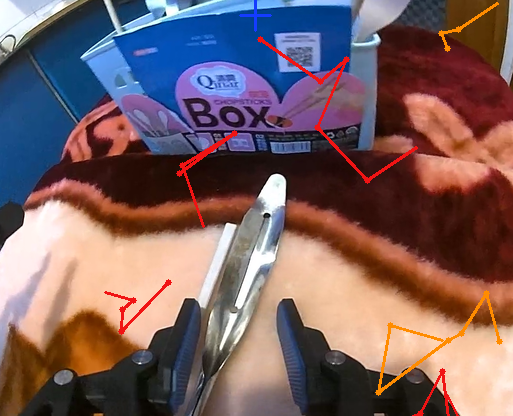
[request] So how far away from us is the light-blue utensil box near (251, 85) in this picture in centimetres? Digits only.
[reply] 13.3
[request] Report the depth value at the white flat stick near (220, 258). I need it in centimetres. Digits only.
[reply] 13.9
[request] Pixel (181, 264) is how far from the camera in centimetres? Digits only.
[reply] 14.6
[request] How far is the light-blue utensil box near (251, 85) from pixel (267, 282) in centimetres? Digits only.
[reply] 10.1
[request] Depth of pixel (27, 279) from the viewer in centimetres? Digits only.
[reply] 17.2
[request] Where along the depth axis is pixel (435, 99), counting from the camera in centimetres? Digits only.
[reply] 19.1
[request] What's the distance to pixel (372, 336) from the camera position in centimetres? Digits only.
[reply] 10.3
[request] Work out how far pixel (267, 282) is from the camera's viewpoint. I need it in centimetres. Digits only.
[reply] 12.9
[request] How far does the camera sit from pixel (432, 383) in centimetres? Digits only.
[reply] 5.8
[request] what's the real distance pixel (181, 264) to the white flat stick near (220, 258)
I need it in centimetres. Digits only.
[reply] 2.5
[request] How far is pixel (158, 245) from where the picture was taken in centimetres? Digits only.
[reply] 15.7
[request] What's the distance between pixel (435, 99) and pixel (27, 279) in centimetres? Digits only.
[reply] 39.7
